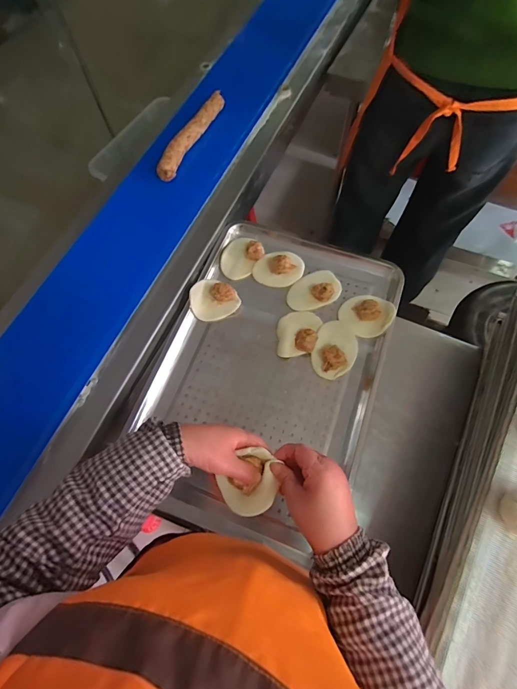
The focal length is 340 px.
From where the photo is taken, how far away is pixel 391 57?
71.9 cm

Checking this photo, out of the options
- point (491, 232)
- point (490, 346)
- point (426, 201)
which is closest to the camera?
point (490, 346)

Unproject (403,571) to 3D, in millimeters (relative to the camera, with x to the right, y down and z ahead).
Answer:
(219, 344, 517)

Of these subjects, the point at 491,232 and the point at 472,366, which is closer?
the point at 472,366

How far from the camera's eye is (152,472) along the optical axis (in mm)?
346

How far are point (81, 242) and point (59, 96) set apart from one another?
2.157 ft

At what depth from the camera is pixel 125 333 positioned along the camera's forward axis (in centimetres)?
63.5

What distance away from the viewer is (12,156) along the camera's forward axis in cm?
109.2

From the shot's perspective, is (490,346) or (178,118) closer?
(490,346)

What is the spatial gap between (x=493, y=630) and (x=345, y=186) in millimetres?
1049

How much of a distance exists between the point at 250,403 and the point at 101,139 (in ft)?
3.686

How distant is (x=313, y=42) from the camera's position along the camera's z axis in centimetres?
97.5

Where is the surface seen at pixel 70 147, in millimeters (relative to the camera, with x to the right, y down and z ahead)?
(-630, -659, 1141)

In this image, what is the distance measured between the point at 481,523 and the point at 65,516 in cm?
46.4

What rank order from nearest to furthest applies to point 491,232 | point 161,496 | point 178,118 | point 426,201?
point 161,496, point 178,118, point 426,201, point 491,232

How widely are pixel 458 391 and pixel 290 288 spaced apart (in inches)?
14.54

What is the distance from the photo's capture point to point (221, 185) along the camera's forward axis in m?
0.763

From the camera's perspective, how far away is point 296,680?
0.205m

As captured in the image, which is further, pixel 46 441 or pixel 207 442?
pixel 46 441

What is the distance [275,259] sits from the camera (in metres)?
0.697

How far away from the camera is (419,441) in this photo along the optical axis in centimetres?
60.0

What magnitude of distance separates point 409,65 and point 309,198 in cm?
105.0

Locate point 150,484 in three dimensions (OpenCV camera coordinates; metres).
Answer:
(-0.110, 0.143, 0.347)
